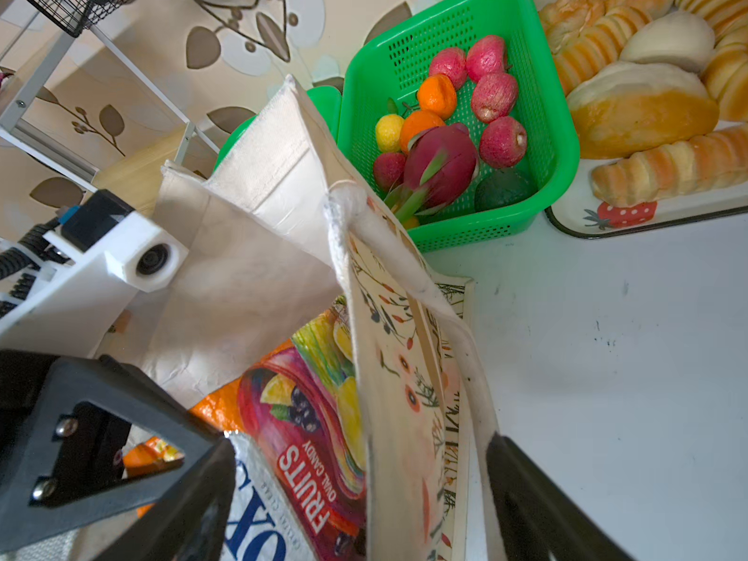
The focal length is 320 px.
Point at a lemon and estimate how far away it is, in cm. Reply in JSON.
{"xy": [390, 122], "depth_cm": 48.0}
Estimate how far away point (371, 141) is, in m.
0.500
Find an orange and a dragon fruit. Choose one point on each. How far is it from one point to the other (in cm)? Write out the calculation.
Orange: pixel (437, 97), depth ≈ 46.2 cm
Dragon fruit: pixel (443, 163), depth ≈ 35.7 cm
Offset in the image plane ≈ 12.6 cm
Depth offset = 46.2 − 35.7 = 10.5 cm
Straight-line distance = √(offset in the image plane² + depth offset²) = √(12.6² + 10.5²) = 16.4 cm
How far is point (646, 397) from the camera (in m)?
0.276
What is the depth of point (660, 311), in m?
0.295
